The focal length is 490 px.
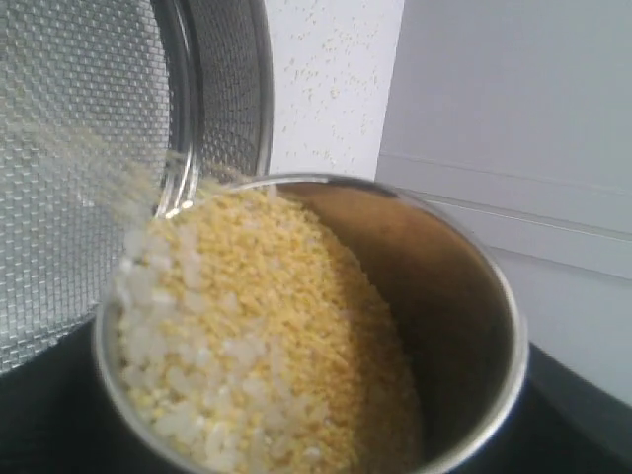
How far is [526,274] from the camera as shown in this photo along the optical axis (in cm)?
80.7

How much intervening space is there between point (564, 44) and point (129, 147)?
76.1cm

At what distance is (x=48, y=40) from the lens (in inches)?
6.67

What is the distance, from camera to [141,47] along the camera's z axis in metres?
0.200

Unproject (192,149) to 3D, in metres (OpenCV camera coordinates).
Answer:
(-0.054, -0.030, 0.217)

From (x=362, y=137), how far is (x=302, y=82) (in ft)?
0.367

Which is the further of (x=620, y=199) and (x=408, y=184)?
(x=408, y=184)

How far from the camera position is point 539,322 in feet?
2.626

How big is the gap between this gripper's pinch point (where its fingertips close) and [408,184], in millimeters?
801

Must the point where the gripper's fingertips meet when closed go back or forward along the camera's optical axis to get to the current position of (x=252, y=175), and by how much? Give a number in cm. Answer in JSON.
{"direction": "forward", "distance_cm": 8.0}

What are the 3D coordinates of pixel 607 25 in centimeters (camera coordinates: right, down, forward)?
(43.5, -28.5, 72.9)

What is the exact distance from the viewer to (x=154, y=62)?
0.206m

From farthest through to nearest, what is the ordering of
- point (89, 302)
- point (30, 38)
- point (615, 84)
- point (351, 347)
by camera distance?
point (615, 84), point (89, 302), point (30, 38), point (351, 347)

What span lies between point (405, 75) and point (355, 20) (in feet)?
1.768

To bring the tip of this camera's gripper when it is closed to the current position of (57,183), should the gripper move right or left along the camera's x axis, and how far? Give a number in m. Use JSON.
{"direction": "left", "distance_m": 0.091}

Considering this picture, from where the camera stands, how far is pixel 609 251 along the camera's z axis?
2.455 feet

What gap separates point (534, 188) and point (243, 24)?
0.717m

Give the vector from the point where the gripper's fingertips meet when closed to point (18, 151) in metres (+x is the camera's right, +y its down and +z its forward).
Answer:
(-0.098, -0.054, 0.043)

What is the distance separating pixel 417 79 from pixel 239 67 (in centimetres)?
73.3

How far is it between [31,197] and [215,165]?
0.070 meters

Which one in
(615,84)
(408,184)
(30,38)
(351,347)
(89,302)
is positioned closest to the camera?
(351,347)

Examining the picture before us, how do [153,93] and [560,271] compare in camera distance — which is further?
[560,271]

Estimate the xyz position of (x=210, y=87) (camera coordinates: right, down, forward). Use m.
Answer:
(-0.044, -0.055, 0.207)

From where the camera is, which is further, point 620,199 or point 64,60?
point 620,199

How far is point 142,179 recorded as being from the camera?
208 millimetres

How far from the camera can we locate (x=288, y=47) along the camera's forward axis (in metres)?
0.302

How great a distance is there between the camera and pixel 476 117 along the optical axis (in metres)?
0.830
